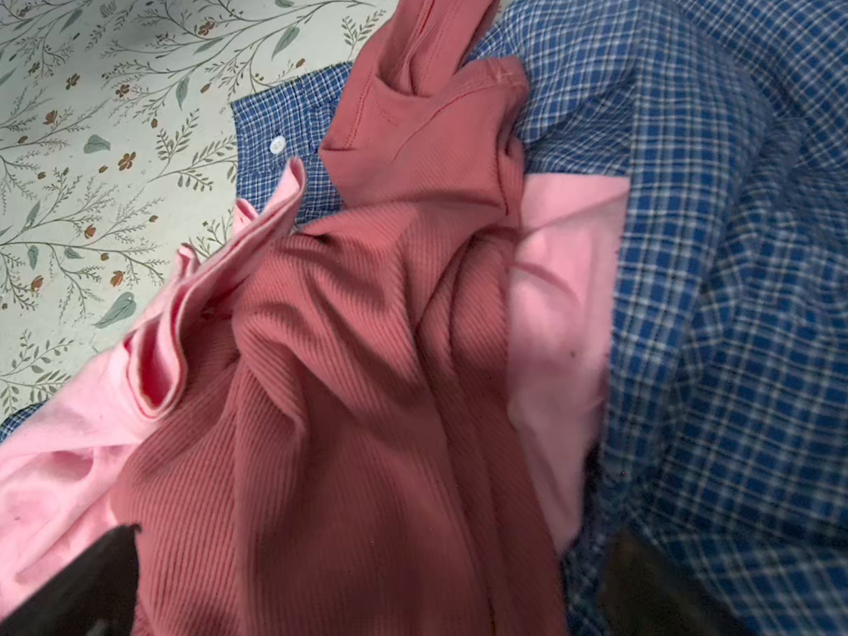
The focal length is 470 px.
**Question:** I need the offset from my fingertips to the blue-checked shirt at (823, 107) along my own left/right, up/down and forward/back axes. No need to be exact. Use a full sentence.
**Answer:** The fingertips will meet the blue-checked shirt at (823, 107) after a gripper-frame move of 190mm right, 61mm up and 142mm forward.

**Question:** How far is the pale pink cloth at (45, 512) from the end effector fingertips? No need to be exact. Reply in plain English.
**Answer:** Straight-line range from the fingertips to the pale pink cloth at (45, 512): 179mm.

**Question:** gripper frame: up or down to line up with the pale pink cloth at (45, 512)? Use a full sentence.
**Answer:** To aim directly at the pale pink cloth at (45, 512), the end effector must shift, in its own frame, down.

